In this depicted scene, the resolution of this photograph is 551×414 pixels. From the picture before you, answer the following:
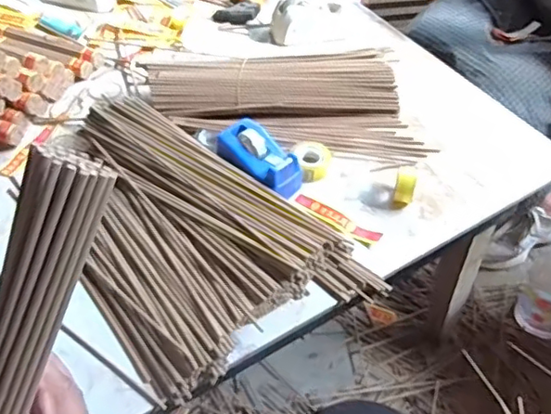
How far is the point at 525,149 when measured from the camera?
74.5 cm

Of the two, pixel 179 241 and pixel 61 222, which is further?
pixel 179 241

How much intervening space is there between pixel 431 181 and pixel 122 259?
1.191 ft

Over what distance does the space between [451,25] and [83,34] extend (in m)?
0.570

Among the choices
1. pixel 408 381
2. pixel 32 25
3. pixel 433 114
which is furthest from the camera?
pixel 408 381

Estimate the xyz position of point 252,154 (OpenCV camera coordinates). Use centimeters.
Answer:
(-2.5, -5.9, 65.9)

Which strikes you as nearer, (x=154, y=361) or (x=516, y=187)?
(x=154, y=361)

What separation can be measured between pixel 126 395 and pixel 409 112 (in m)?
0.486

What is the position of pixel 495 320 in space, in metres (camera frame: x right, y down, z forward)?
(0.400, 0.206, 1.057)

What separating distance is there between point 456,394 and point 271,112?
57.9 centimetres

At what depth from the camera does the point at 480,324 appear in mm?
1039

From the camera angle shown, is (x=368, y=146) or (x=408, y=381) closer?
(x=368, y=146)

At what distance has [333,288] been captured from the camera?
594 mm

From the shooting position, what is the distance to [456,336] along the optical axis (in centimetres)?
100.9

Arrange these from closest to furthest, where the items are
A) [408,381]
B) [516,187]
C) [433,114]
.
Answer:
[516,187] → [433,114] → [408,381]

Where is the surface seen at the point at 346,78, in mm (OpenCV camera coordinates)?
(92, -167, 757)

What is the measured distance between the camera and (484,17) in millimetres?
944

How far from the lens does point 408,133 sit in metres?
0.749

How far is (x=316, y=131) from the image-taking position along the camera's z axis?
2.463 feet

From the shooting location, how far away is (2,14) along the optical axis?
2.920 feet

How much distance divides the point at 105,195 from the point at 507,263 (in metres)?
1.049

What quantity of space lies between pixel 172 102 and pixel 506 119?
45.3 cm

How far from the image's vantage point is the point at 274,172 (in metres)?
0.638
